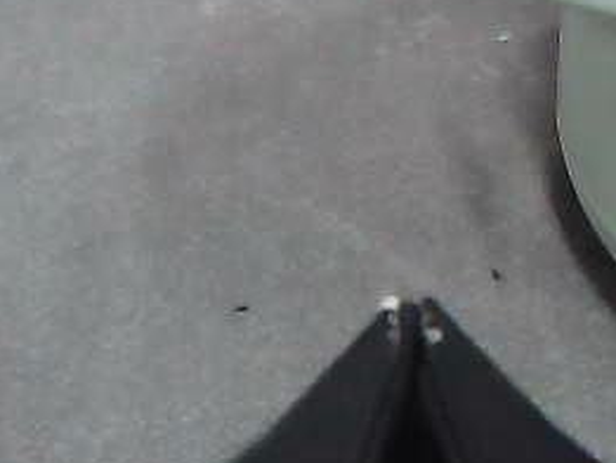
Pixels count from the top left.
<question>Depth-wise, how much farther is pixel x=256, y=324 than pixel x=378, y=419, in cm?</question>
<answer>20.3</answer>
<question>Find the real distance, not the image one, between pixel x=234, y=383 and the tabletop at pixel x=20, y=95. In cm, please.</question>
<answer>18.1</answer>
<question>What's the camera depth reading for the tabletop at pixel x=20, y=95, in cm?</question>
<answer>41.4</answer>
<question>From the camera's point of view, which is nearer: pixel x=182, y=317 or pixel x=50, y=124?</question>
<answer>pixel x=182, y=317</answer>
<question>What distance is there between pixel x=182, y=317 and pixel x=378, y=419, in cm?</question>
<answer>21.2</answer>
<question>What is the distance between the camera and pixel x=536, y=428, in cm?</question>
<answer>9.7</answer>
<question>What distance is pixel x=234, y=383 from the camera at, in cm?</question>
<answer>28.7</answer>
